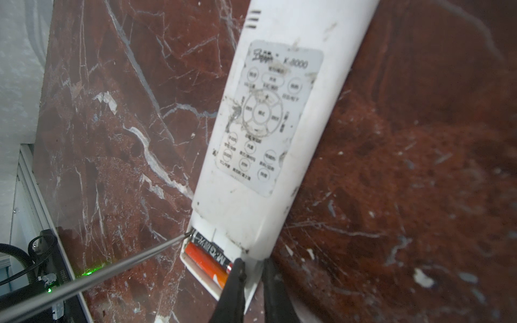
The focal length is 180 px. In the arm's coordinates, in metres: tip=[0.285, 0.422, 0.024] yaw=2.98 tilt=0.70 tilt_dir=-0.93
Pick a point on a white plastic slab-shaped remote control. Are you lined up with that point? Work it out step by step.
White plastic slab-shaped remote control: at (300, 39)
Where the gripper would land if lowered straight down: (249, 266)
Gap right in the picture ≈ 0.029 m
Gap up in the picture ≈ 0.097 m
Picture right, in the arm's axes = (cos(yaw), sin(yaw)) = (cos(2.98), sin(2.98)) = (-0.987, 0.161)
Picture up, in the arm's axes = (-sin(yaw), cos(yaw)) = (-0.161, -0.987)
Move = gap right · picture right + gap up · picture up = 0.029 · (-0.987, 0.161) + 0.097 · (-0.161, -0.987) = (-0.044, -0.091) m
Goal = tip + move = (0.285, 0.422) + (-0.044, -0.091) = (0.241, 0.331) m
Length of the move = √((-0.044)² + (-0.091)²) = 0.101 m
Lined up (within 0.02 m)? 0.101 ≥ 0.02, so no
